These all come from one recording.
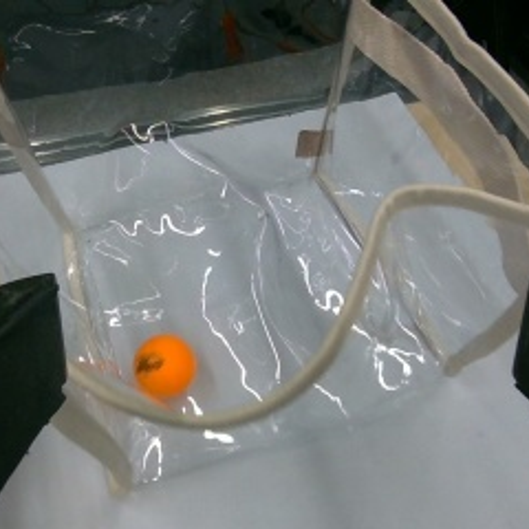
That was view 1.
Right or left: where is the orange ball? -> left
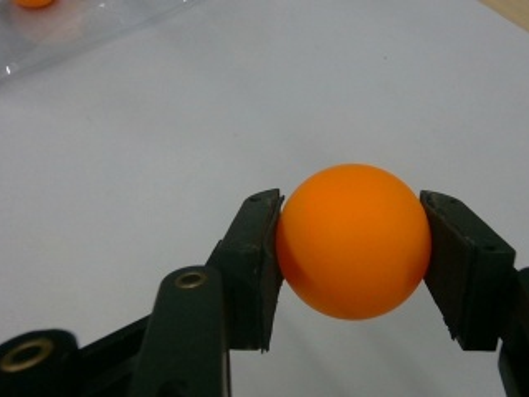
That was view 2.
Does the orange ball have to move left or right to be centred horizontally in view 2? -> left
